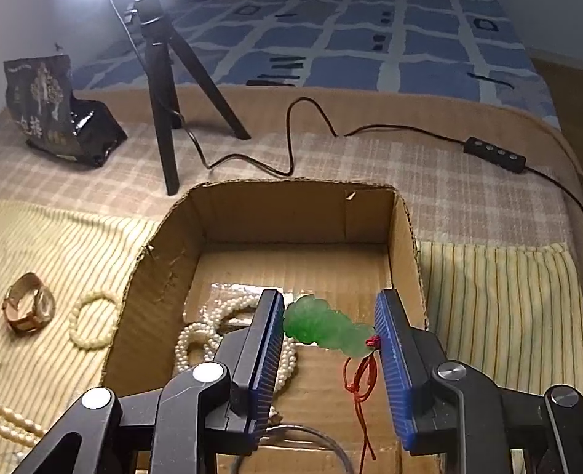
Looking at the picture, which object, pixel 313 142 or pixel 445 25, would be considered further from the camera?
pixel 445 25

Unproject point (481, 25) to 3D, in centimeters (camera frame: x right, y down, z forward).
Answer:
(41.9, -47.0, 67.4)

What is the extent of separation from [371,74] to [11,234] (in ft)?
1.79

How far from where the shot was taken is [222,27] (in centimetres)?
74.7

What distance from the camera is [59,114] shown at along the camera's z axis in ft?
1.28

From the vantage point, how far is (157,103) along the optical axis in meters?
0.35

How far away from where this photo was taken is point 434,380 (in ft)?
0.24

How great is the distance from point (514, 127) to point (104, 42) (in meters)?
0.96

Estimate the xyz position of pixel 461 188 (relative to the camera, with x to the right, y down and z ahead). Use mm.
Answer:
(161, -44, 332)

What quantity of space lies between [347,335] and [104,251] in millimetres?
293

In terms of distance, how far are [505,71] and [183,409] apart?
660mm

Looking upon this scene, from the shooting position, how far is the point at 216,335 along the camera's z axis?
0.25 metres

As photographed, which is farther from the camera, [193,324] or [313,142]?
[313,142]

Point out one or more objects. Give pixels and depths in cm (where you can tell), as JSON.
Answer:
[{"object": "green pendant", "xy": [322, 330], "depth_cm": 11.7}, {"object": "pearl necklace", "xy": [201, 337]}, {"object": "cardboard box", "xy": [276, 212], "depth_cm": 29.0}]

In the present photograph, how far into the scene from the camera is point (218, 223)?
0.30m

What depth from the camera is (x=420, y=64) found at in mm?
541

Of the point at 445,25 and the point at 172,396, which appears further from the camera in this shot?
the point at 445,25

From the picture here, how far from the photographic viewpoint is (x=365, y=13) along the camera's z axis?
0.73 meters
